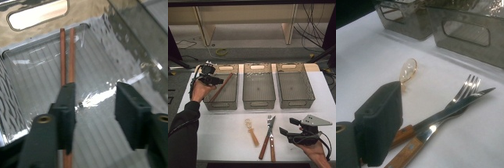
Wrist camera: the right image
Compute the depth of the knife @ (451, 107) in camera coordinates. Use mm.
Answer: Approx. 201mm.
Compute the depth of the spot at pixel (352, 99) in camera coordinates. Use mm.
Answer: Approx. 275mm.
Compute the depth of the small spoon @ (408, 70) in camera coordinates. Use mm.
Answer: Approx. 288mm.
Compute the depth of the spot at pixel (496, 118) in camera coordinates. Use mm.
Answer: Approx. 183mm.
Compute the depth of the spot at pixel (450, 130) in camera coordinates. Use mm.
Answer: Approx. 189mm.
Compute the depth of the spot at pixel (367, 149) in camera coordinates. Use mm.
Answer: Approx. 71mm.
